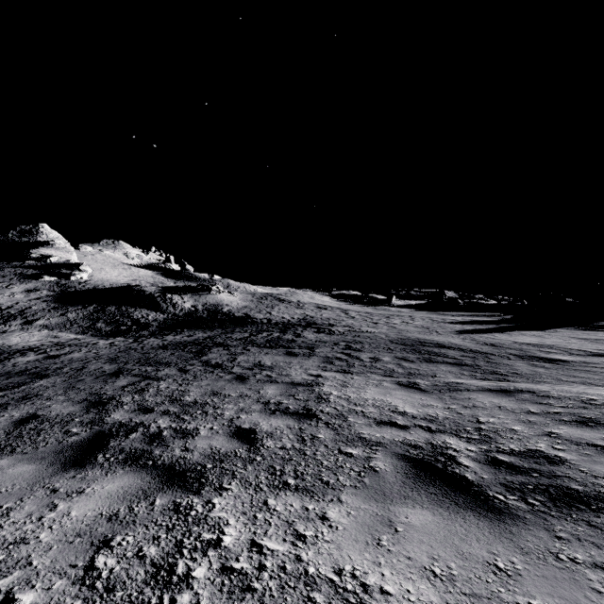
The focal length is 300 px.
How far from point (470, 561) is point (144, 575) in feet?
6.16

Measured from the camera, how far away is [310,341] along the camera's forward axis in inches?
610

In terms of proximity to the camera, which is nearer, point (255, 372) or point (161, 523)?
point (161, 523)

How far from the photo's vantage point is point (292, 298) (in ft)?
179

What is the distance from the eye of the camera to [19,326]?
85.5ft

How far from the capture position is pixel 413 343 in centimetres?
1455

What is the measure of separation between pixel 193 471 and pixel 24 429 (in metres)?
3.63

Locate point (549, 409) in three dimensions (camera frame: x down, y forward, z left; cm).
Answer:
(159, 448, -368)

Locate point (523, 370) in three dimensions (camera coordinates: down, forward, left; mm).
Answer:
(1995, 8805, -6452)

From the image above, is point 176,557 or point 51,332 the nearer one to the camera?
point 176,557

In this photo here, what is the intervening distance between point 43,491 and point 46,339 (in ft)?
80.0

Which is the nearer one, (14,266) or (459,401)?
(459,401)

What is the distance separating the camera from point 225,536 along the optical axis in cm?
205

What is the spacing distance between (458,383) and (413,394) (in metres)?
1.55

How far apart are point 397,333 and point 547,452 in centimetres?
1611

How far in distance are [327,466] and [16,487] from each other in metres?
3.03

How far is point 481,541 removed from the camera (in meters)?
1.93

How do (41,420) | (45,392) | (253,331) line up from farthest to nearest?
(253,331) → (45,392) → (41,420)

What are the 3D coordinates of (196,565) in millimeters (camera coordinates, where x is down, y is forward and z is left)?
(1559, 1785, 622)

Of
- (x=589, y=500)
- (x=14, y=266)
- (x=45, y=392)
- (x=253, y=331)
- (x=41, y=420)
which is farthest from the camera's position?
(x=14, y=266)

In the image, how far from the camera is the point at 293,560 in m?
1.81

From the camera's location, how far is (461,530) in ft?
6.68

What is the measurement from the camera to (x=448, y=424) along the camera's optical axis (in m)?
4.22
